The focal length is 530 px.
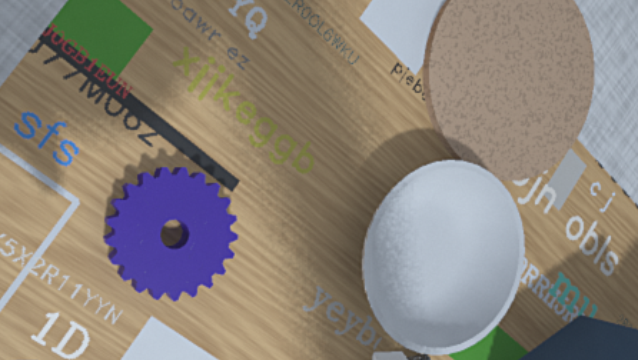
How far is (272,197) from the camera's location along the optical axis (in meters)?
0.214

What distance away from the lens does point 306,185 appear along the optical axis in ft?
0.726

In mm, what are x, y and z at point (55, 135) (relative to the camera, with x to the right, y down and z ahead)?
(-91, -16, 172)

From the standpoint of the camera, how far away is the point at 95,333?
17.9 cm

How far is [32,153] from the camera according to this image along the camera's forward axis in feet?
0.552

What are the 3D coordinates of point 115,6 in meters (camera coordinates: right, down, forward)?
(-0.072, -0.062, 0.183)

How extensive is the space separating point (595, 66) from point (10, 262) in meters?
0.285

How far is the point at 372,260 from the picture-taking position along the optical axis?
0.230 meters

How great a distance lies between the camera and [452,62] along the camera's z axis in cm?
25.1

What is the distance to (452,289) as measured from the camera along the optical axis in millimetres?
253

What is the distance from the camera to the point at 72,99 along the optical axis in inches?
6.90

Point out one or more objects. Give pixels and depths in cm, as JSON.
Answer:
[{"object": "bowl", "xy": [444, 257], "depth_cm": 25.1}, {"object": "gear", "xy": [195, 239], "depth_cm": 18.7}, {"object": "coaster", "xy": [508, 72], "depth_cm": 26.6}]
